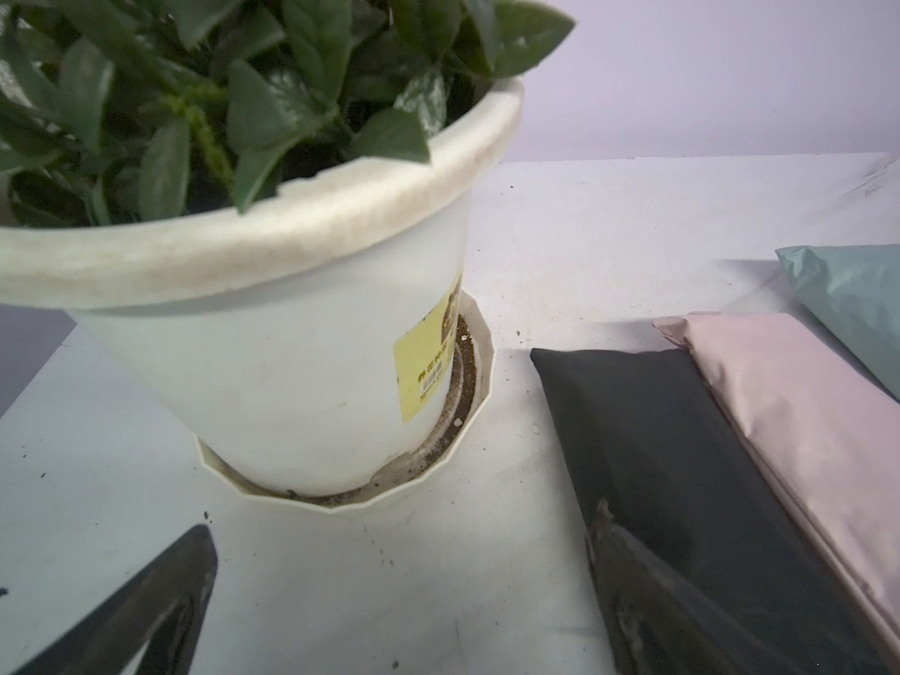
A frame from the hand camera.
Q1. Looking at a transparency of this image from its reverse side, is the white plant pot at (264, 315) to the right or left?
A1. Right.

Q2. In photo terms, if a rope tied to the potted plant at (256, 254) is pulled leftwards, does the potted plant at (256, 254) move toward the centre or away from the centre?
A2. Away from the centre.

